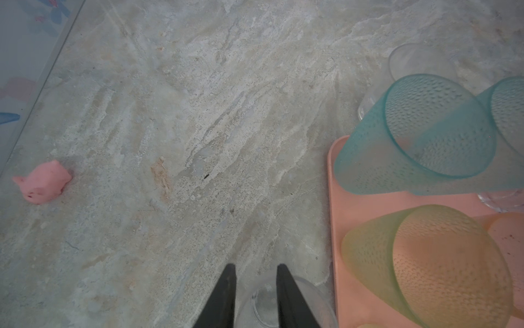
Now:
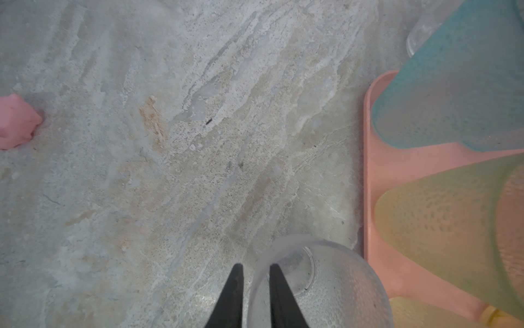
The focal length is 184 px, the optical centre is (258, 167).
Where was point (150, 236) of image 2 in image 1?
[154, 275]
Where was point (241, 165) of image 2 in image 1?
[232, 211]
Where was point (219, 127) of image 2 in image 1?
[214, 180]
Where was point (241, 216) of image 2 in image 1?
[232, 255]
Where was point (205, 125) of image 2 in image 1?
[204, 179]
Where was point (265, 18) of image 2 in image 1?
[251, 96]
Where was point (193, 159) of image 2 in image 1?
[192, 207]
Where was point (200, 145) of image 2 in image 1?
[199, 195]
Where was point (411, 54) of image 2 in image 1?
[361, 121]
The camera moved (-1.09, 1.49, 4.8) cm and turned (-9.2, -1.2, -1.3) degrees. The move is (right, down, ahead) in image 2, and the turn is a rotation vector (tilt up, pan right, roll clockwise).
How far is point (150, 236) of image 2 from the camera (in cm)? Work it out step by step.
Match in image 1: (154, 275)
Lens distortion: small, but non-square pixels can throw off triangulation
Depth by eye ≈ 17.3 cm
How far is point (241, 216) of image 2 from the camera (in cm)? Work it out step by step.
Match in image 1: (232, 255)
Lens distortion: small, but non-square pixels can throw off triangulation
Depth by eye ≈ 17.6 cm
